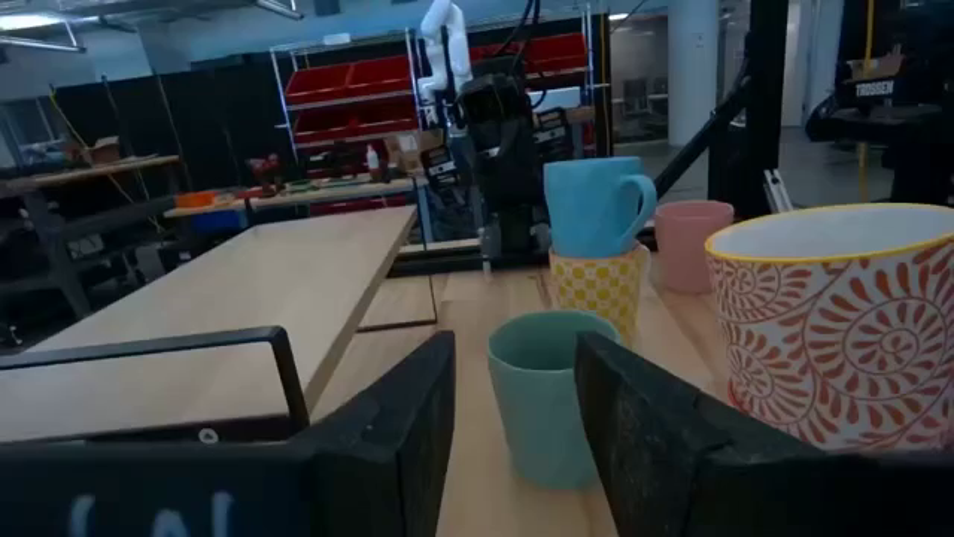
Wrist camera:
Operator: Please report the left/right offset of the dark green mug @ [534, 340] from the gripper. I need it in centimetres.
Robot: Right 2.7 cm.
Operator: How far is the glossy orange-yellow round mug @ [832, 275] from where the fingertips are? I need it in centimetres.
Robot: 12.3 cm.
Operator: How far are the pincers' tips from the bright blue mug @ [601, 193]? I need it in centimetres.
Robot: 30.7 cm.
Operator: Left/right offset of the handle @ [641, 181] with respect to the end effector? I need it in centimetres.
Robot: Right 11.6 cm.
Operator: Along the approach direction, how far is the handle @ [641, 181] past the fingertips? I need it in centimetres.
Robot: 28.5 cm.
